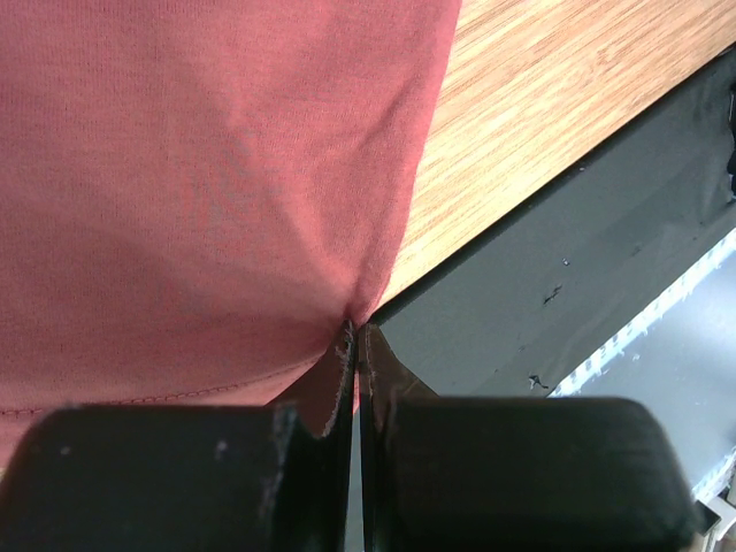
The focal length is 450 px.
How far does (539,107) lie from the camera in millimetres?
152

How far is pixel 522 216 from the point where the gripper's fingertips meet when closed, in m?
0.076

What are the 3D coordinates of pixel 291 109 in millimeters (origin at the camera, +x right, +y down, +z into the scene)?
(-19, -42, 112)

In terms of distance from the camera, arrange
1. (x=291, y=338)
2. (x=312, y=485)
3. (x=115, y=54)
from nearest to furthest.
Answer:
(x=312, y=485)
(x=115, y=54)
(x=291, y=338)

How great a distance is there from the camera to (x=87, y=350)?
0.376 feet

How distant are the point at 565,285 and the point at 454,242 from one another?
71mm

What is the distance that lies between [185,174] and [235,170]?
12 mm

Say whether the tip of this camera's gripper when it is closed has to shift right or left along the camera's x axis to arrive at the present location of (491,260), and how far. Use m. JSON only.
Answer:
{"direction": "right", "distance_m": 0.049}

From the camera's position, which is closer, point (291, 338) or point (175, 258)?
point (175, 258)

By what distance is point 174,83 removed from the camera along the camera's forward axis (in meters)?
0.098

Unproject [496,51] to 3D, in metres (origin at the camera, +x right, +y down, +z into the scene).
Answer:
(0.038, -0.068, 0.134)

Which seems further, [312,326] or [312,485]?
[312,326]

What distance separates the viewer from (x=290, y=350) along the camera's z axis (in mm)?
143

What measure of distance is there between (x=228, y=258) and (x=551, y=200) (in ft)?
0.400

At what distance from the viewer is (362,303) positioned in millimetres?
147

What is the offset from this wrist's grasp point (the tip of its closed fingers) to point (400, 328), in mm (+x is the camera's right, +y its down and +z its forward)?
(15, 0, 12)

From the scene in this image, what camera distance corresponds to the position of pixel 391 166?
131 millimetres

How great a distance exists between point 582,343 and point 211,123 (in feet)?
0.661

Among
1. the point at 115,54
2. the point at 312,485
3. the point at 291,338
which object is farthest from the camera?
the point at 291,338

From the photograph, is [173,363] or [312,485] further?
[173,363]

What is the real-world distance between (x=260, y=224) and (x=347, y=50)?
5.0cm

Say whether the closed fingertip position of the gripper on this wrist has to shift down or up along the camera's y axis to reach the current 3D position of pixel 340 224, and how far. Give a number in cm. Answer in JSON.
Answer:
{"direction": "up", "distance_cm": 3.4}

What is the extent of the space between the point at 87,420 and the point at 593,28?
0.176 m

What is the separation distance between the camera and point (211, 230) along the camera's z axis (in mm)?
116

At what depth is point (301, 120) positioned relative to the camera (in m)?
0.114

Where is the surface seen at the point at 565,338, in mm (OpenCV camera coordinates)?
(94, 29, 217)

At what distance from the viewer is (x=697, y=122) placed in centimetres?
19.7
